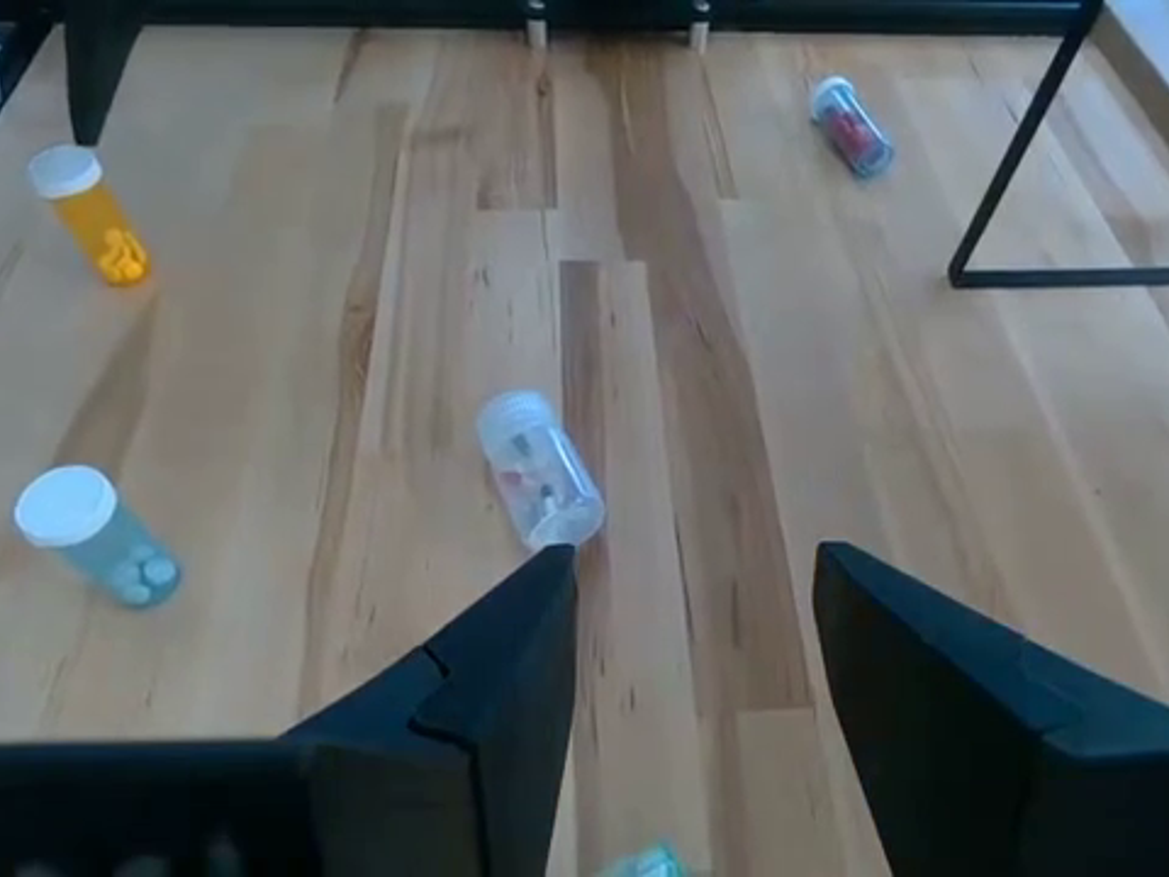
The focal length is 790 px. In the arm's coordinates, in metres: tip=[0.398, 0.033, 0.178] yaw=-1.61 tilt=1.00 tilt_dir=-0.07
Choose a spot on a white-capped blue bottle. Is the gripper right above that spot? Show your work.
White-capped blue bottle: pixel (74, 520)
Spot straight below the gripper: (644, 832)
Error right in the image ≈ -0.180 m
Error up in the image ≈ 0.076 m
Image right, in the arm's axes = (cos(yaw), sin(yaw)) = (cos(-1.61), sin(-1.61)) = (-0.039, -0.999)
Image up, in the arm's axes = (-sin(yaw), cos(yaw)) = (0.999, -0.039)
Move = error right × image right + error up × image up = -0.180 × (-0.039, -0.999) + 0.076 × (0.999, -0.039) = (0.083, 0.177) m
Target = tip + move = (0.398, 0.033) + (0.083, 0.177) = (0.481, 0.210) m
Length of the move = √(0.083² + 0.177²) = 0.195 m
Lined up (within 0.02 m)? 0.195 ≥ 0.02, so no
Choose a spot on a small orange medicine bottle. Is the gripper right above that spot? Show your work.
Small orange medicine bottle: pixel (64, 169)
Spot straight below the gripper: (644, 832)
Error right in the image ≈ -0.250 m
Error up in the image ≈ 0.241 m
Image right, in the arm's axes = (cos(yaw), sin(yaw)) = (cos(-1.61), sin(-1.61)) = (-0.039, -0.999)
Image up, in the arm's axes = (-sin(yaw), cos(yaw)) = (0.999, -0.039)
Move = error right × image right + error up × image up = -0.250 × (-0.039, -0.999) + 0.241 × (0.999, -0.039) = (0.251, 0.240) m
Target = tip + move = (0.398, 0.033) + (0.251, 0.240) = (0.649, 0.273) m
Length of the move = √(0.251² + 0.240²) = 0.347 m
Lined up (within 0.02 m)? 0.347 ≥ 0.02, so no
